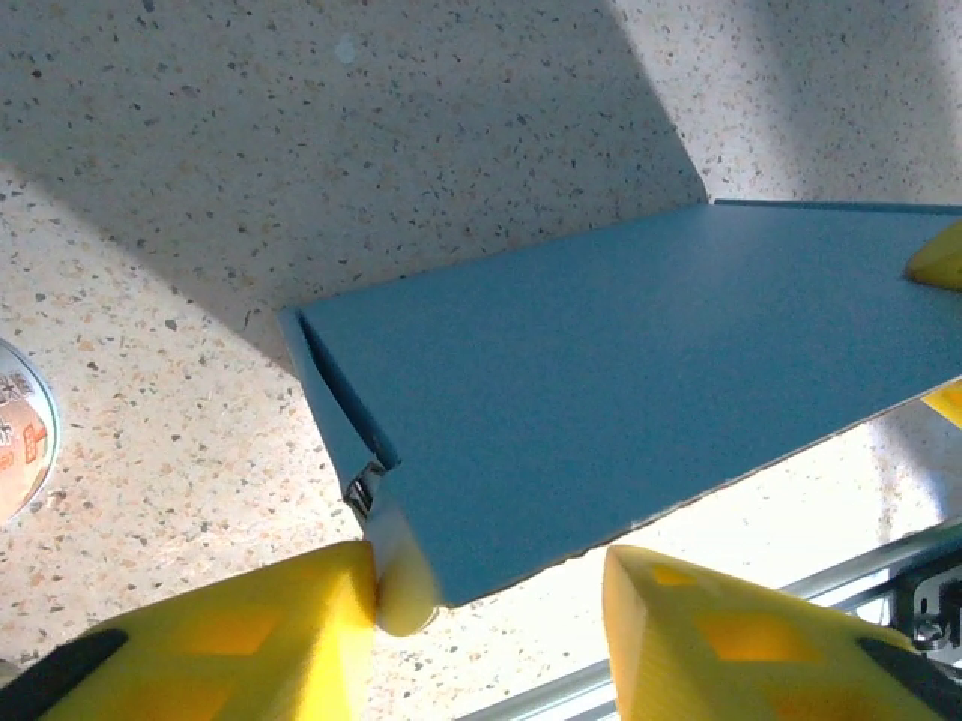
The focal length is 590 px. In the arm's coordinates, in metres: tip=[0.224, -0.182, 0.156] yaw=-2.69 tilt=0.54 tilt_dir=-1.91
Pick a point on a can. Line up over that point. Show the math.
Can: pixel (27, 412)
Spot straight below the gripper: (342, 413)
Error right in the image: about -0.096 m
Error up in the image: about 0.011 m
Image right, in the arm's axes = (cos(yaw), sin(yaw)) = (cos(-2.69), sin(-2.69)) = (-0.900, -0.436)
Image up, in the arm's axes = (-sin(yaw), cos(yaw)) = (0.436, -0.900)
Move = error right * image right + error up * image up = -0.096 * (-0.900, -0.436) + 0.011 * (0.436, -0.900) = (0.091, 0.032) m
Target = tip + move = (0.224, -0.182) + (0.091, 0.032) = (0.315, -0.150) m
Length of the move = sqrt(0.091^2 + 0.032^2) = 0.096 m
Lined up before moving (within 0.02 m)? 0.096 >= 0.02, so no
